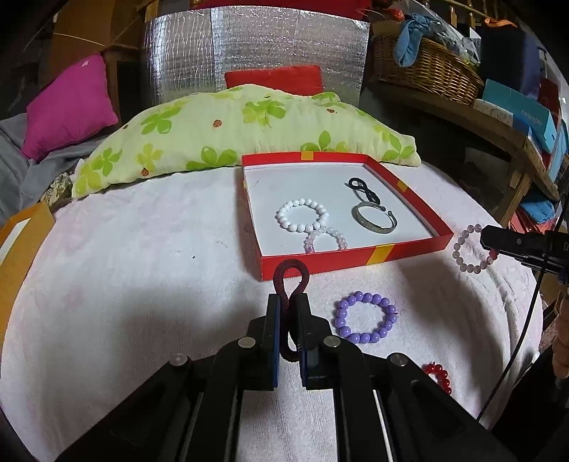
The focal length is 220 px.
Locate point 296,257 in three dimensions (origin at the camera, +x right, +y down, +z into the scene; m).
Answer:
(0.011, 0.012, 0.190)

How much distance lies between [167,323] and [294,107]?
0.477 meters

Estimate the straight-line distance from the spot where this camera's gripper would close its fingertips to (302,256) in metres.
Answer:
0.067

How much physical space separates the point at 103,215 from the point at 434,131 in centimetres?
129.2

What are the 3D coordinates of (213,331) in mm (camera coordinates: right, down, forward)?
(-59, 73, 166)

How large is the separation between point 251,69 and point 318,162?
697 millimetres

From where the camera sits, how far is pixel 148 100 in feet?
2.257

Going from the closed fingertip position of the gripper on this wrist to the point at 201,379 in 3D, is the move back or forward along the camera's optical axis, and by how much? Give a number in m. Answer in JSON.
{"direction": "back", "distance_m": 0.066}

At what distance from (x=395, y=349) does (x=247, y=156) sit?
0.370 metres

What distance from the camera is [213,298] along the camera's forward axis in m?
0.190

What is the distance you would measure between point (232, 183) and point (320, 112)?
0.265 meters

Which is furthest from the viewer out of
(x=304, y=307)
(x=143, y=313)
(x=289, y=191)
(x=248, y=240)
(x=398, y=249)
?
(x=289, y=191)

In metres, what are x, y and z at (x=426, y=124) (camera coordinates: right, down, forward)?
(0.750, -0.628, 0.838)

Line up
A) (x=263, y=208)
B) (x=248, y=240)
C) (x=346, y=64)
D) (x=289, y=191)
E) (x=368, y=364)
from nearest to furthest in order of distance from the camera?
1. (x=368, y=364)
2. (x=248, y=240)
3. (x=263, y=208)
4. (x=289, y=191)
5. (x=346, y=64)

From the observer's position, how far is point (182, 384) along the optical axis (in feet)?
0.182

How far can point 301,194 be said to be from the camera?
31.9 cm

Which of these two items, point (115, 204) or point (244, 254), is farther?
point (115, 204)

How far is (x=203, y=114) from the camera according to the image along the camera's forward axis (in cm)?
36.9

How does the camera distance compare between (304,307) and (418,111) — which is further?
(418,111)

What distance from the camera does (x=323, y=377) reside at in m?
0.066

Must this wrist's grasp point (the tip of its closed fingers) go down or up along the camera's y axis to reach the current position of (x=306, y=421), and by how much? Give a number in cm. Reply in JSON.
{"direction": "down", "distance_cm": 9.1}

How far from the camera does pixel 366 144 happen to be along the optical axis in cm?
44.6

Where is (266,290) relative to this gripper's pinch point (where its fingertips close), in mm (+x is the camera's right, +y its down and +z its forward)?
(-17, 9, 70)

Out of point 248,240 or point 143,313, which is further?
point 248,240

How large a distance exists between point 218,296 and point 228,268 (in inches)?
1.36

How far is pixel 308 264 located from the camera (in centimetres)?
20.2

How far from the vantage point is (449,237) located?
23.8 centimetres
